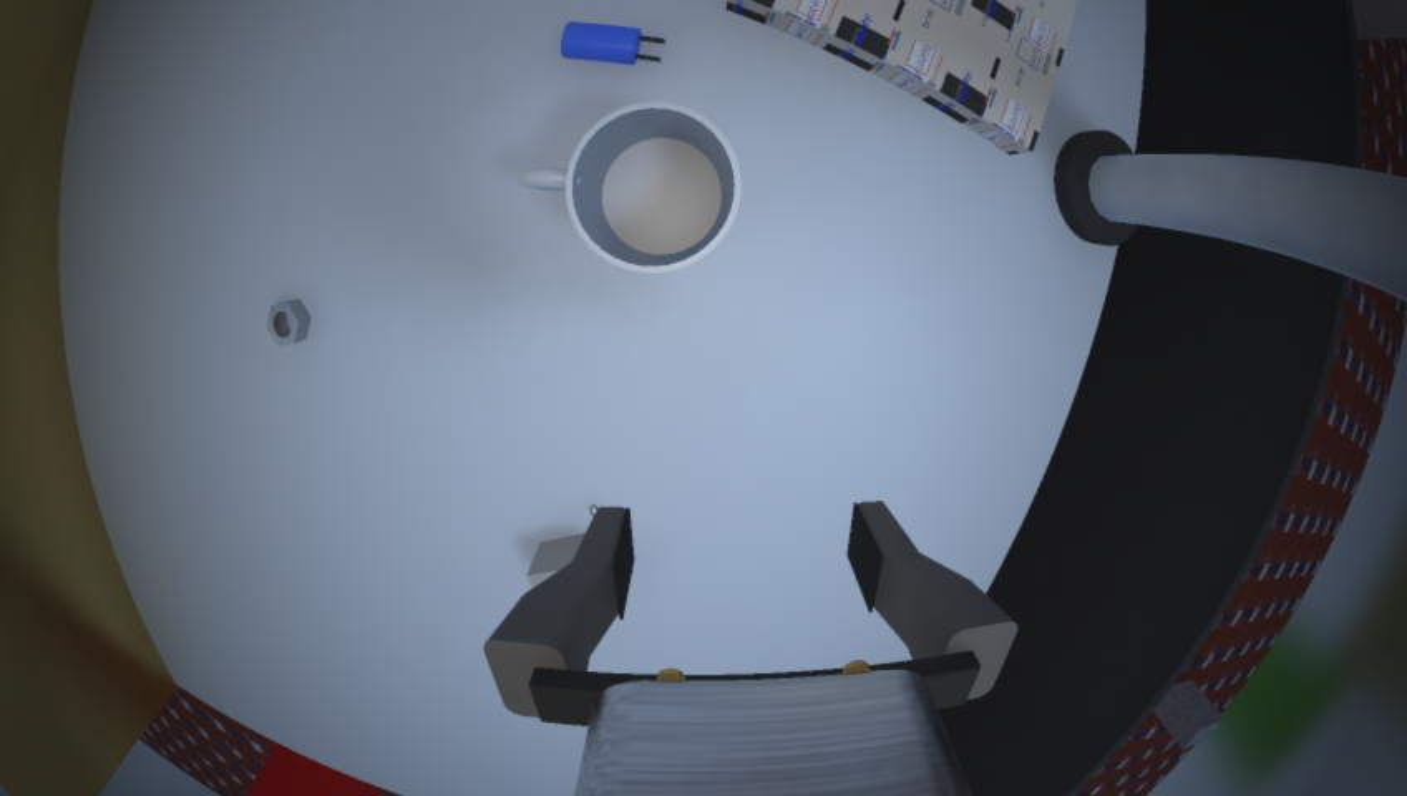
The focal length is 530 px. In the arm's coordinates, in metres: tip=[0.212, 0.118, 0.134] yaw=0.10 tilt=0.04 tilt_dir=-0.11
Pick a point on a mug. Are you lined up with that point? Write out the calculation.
Mug: at (647, 186)
Where the gripper would land: (710, 355)
Offset right in the image: about -0.037 m
Offset up in the image: about 0.110 m
Image right, in the arm's axes = (cos(yaw), sin(yaw)) = (cos(0.10), sin(0.10)) = (0.995, 0.100)
Image up, in the arm's axes = (-sin(yaw), cos(yaw)) = (-0.100, 0.995)
Move = offset right * image right + offset up * image up = -0.037 * (0.995, 0.100) + 0.110 * (-0.100, 0.995) = (-0.048, 0.106) m
New position = tip + move = (0.212, 0.118) + (-0.048, 0.106) = (0.164, 0.224) m
Length of the move = sqrt((-0.048)^2 + 0.106^2) = 0.116 m
Lined up (within 0.02 m)? 0.116 >= 0.02, so no
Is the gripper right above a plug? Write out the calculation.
Plug: at (604, 43)
Where the gripper would land: (710, 355)
Offset right in the image: about -0.060 m
Offset up in the image: about 0.200 m
Image right, in the arm's axes = (cos(yaw), sin(yaw)) = (cos(0.10), sin(0.10)) = (0.995, 0.100)
Image up, in the arm's axes = (-sin(yaw), cos(yaw)) = (-0.100, 0.995)
Move = offset right * image right + offset up * image up = -0.060 * (0.995, 0.100) + 0.200 * (-0.100, 0.995) = (-0.080, 0.193) m
New position = tip + move = (0.212, 0.118) + (-0.080, 0.193) = (0.132, 0.311) m
Length of the move = sqrt((-0.080)^2 + 0.193^2) = 0.209 m
Lined up (within 0.02 m)? 0.209 >= 0.02, so no
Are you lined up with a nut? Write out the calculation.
Nut: at (281, 322)
Where the gripper would land: (710, 355)
Offset right in the image: about -0.332 m
Offset up in the image: about 0.043 m
Image right, in the arm's axes = (cos(yaw), sin(yaw)) = (cos(0.10), sin(0.10)) = (0.995, 0.100)
Image up, in the arm's axes = (-sin(yaw), cos(yaw)) = (-0.100, 0.995)
Move = offset right * image right + offset up * image up = -0.332 * (0.995, 0.100) + 0.043 * (-0.100, 0.995) = (-0.335, 0.010) m
New position = tip + move = (0.212, 0.118) + (-0.335, 0.010) = (-0.123, 0.128) m
Length of the move = sqrt((-0.335)^2 + 0.010^2) = 0.335 m
Lined up (within 0.02 m)? 0.335 >= 0.02, so no
